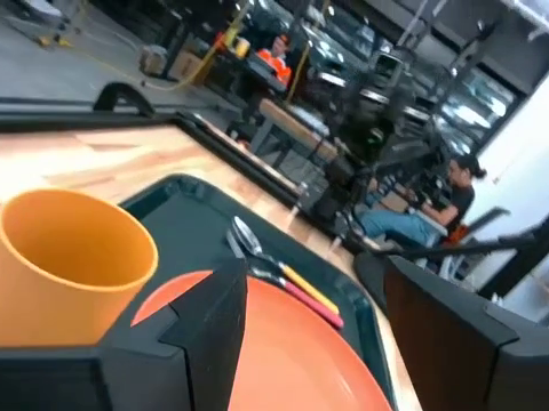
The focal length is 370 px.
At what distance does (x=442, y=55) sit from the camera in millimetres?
4071

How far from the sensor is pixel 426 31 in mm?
4081

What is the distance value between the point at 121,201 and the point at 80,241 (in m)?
0.21

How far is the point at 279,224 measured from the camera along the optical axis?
2.271ft

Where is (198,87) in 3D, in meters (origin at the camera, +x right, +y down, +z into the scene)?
(-0.871, -1.357, 4.273)

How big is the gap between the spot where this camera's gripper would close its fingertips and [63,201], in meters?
0.18

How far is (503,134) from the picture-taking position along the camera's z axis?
3825mm

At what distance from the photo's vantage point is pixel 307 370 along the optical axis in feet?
1.19

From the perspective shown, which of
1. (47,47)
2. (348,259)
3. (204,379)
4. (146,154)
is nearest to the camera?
(204,379)

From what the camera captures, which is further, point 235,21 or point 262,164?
point 235,21

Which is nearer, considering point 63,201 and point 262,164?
point 63,201

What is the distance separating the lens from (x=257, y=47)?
383.6 cm

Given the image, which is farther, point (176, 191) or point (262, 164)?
point (262, 164)

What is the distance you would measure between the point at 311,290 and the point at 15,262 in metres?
0.39

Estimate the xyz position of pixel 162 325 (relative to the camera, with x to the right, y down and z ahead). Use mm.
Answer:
(-20, 21, 66)

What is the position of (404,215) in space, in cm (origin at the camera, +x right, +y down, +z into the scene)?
(87.4, 6.6, 247.7)

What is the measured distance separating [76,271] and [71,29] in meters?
4.25

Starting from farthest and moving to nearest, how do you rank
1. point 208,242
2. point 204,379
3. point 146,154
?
point 146,154 > point 208,242 > point 204,379

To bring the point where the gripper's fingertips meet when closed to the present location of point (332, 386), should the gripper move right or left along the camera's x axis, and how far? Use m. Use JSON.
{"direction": "right", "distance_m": 0.045}

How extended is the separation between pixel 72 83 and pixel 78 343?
315.3 cm

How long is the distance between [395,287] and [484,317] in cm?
2.9

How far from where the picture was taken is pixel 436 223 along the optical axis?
2.46m

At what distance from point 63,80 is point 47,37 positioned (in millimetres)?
694

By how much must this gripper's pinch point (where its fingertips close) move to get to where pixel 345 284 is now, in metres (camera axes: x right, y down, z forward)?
(0.103, 0.107, 0.481)

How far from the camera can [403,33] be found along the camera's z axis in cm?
410.5

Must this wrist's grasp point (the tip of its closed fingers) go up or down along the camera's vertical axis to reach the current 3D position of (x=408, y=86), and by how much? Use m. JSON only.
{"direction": "up", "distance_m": 0.204}

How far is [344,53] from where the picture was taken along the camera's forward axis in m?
4.26
